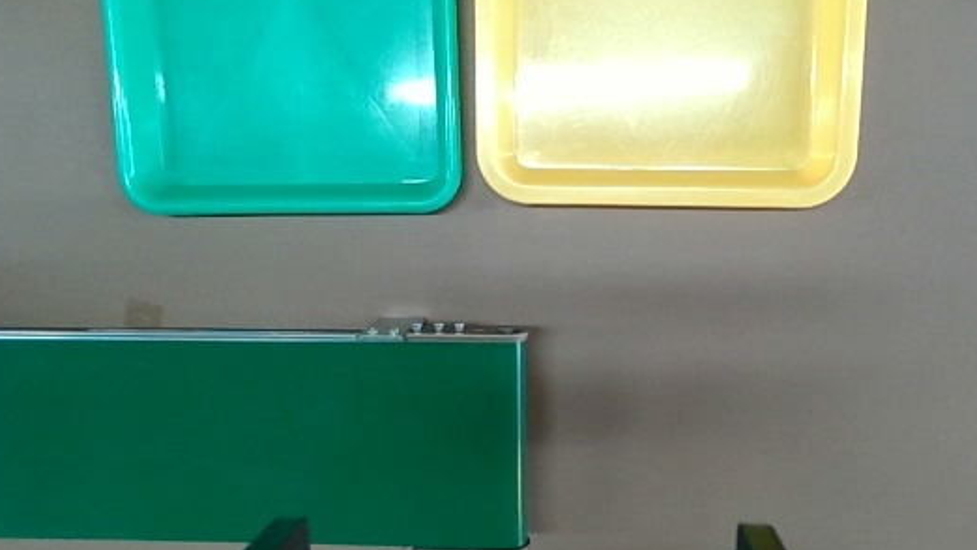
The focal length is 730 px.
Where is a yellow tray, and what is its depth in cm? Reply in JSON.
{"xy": [672, 12], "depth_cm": 51.5}
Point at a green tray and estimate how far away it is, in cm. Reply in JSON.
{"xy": [274, 12], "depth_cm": 52.5}
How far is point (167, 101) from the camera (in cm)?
53.9
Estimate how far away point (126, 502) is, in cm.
51.1
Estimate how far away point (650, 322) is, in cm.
54.9
